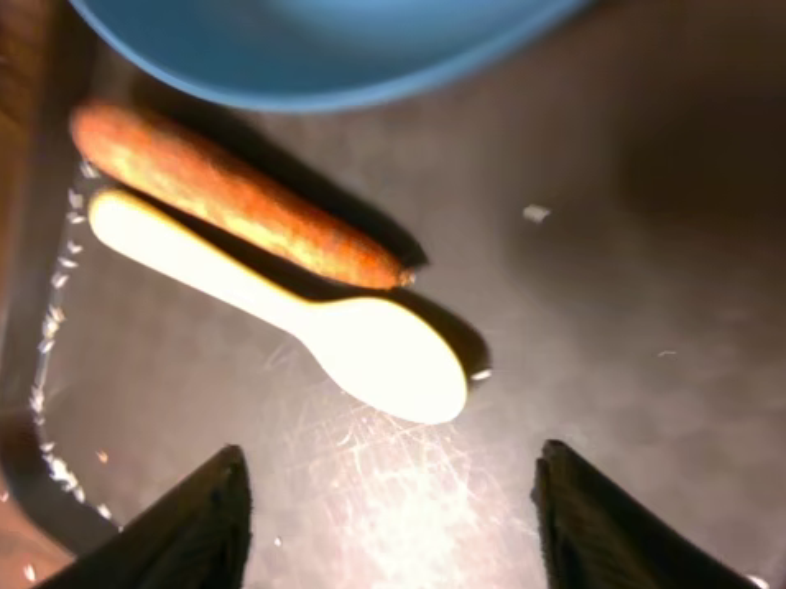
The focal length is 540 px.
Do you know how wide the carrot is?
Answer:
22 millimeters
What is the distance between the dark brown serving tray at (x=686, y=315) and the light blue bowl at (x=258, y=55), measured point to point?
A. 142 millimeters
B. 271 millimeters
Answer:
A
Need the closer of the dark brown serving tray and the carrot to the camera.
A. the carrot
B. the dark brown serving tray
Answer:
B
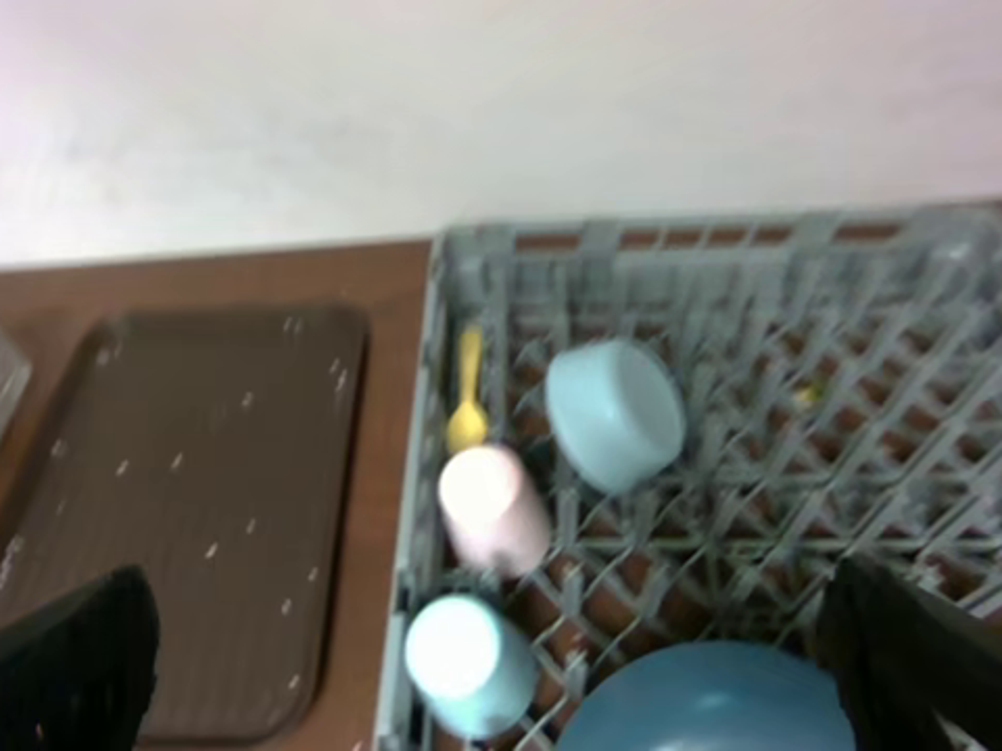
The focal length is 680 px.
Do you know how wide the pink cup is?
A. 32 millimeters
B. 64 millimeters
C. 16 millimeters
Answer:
B
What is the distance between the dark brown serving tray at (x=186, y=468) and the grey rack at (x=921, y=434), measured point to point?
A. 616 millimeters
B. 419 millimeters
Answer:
A
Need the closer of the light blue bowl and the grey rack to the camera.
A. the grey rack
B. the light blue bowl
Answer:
B
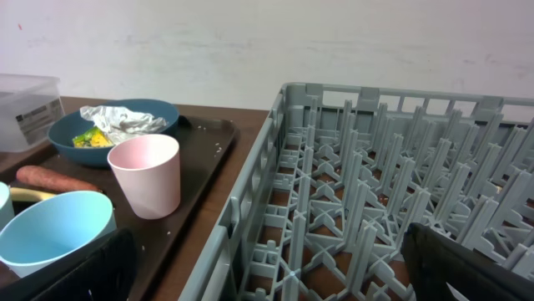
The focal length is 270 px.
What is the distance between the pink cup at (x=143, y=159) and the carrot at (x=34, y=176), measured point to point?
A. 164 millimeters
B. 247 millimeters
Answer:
A
